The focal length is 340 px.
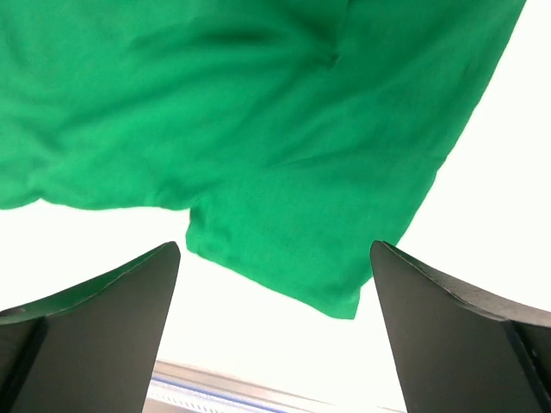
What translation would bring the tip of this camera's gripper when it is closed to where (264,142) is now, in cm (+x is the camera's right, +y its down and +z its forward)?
(-0.7, -6.6, 8.7)

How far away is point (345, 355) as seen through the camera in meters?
0.347

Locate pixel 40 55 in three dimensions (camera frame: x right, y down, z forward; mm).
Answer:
(-184, -121, 259)

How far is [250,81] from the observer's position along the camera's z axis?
0.710ft

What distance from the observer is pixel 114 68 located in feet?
0.803

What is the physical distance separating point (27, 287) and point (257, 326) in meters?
0.371

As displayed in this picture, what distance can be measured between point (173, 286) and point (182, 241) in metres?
0.192

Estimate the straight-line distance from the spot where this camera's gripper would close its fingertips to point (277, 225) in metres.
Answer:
0.125

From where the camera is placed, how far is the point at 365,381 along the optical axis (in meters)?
0.359

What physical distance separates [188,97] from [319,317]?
0.231 meters

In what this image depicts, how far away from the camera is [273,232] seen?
0.919 ft

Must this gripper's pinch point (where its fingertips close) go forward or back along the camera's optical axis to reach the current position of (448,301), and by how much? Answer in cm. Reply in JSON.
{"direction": "back", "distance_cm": 6.5}

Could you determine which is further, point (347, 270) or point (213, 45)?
point (347, 270)

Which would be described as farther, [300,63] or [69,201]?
[69,201]

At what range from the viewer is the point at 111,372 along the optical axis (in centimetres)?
9.2

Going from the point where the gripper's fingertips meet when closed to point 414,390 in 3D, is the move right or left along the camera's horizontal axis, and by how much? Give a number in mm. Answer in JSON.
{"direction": "right", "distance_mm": 46}

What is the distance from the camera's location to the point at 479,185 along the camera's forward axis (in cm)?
21.8

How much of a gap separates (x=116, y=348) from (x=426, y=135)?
0.192 metres

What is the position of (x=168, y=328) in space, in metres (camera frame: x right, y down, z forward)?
(-0.139, 0.150, 0.429)

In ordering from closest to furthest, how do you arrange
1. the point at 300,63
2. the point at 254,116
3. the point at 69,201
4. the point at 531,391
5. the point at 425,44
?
1. the point at 531,391
2. the point at 425,44
3. the point at 300,63
4. the point at 254,116
5. the point at 69,201

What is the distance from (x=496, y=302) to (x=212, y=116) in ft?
0.679

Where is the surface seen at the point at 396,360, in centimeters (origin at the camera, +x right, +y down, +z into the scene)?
(4.4, 5.5, 12.2)

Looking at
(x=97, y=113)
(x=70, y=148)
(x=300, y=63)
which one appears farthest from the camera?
(x=70, y=148)

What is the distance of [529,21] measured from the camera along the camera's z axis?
0.168 meters

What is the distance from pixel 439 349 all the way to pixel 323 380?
0.333m

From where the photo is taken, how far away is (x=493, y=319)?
2.64 inches
